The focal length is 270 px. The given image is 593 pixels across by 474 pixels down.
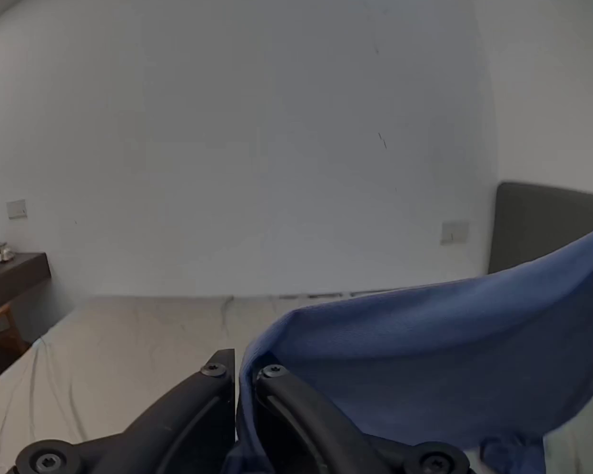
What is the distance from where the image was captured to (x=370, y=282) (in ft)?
3.759

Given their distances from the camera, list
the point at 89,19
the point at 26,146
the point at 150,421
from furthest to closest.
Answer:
the point at 26,146 → the point at 89,19 → the point at 150,421

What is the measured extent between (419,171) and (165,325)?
1156mm

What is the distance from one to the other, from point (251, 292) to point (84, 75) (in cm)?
123.0

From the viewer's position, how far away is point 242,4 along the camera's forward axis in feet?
2.683

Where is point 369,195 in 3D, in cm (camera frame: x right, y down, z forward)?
(29.1, -16.1, 105.5)

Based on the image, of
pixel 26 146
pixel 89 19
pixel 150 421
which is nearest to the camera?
pixel 150 421

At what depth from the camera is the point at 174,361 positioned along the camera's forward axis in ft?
2.226

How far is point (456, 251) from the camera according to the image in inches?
45.60

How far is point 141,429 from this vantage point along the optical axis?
5.0 centimetres

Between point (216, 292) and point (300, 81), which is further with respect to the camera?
point (216, 292)

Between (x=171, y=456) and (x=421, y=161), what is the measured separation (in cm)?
119.7

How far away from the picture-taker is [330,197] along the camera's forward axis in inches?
40.97

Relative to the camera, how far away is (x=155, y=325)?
848mm

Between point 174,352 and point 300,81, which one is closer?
point 174,352

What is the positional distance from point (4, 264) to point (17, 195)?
1.255ft

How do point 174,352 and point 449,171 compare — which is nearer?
point 174,352

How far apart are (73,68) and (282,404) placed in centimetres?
144.5

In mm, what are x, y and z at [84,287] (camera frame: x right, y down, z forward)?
(-1011, 254, 1014)

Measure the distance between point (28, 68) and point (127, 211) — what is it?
3.351ft

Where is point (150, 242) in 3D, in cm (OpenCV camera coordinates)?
(-59.6, 2.3, 100.2)

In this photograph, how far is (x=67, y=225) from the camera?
36.76 inches

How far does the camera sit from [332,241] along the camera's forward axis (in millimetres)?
1084
